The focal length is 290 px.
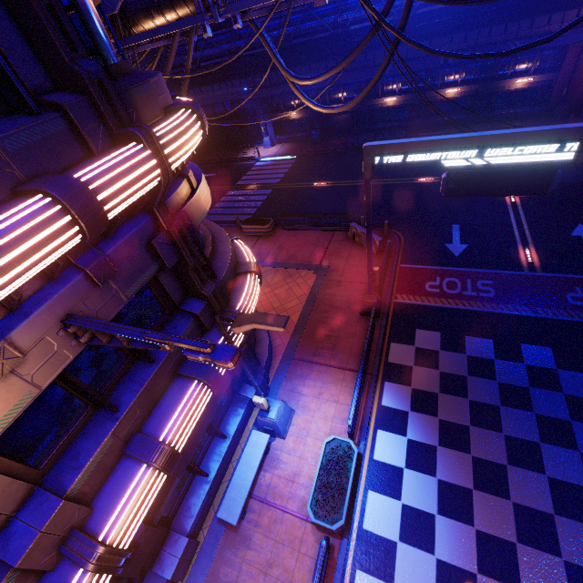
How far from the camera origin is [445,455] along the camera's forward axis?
8.98 m

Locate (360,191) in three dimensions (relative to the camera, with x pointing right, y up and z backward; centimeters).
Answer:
(519, 753, -2200)

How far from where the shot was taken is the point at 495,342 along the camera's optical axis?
36.9 ft

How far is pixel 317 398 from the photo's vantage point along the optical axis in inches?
429

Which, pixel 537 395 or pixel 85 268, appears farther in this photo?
pixel 537 395

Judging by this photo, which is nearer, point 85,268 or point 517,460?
point 85,268

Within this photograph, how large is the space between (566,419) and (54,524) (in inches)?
514

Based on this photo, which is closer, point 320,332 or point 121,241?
point 121,241

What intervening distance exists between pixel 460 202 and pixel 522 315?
30.6 feet

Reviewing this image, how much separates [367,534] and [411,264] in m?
11.6

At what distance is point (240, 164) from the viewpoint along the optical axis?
3194cm

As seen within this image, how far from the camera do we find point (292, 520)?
8438 mm

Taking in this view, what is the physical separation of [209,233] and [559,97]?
30.6 metres

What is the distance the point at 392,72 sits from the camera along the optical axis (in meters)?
22.4

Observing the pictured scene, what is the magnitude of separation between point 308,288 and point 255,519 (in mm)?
9807

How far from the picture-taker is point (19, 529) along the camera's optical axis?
15.0 ft

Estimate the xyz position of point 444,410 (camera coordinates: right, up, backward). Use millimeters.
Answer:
(5212, -4037, -9898)

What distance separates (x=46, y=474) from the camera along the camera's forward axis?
5164 mm

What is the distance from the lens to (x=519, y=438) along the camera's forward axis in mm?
8898

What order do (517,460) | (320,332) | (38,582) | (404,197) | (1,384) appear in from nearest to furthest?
1. (1,384)
2. (38,582)
3. (517,460)
4. (320,332)
5. (404,197)

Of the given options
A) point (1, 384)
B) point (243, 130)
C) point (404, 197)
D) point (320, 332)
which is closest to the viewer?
point (1, 384)

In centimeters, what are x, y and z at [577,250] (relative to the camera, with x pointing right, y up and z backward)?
(1339, 190, -1366)

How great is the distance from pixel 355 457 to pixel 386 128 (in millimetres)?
30239
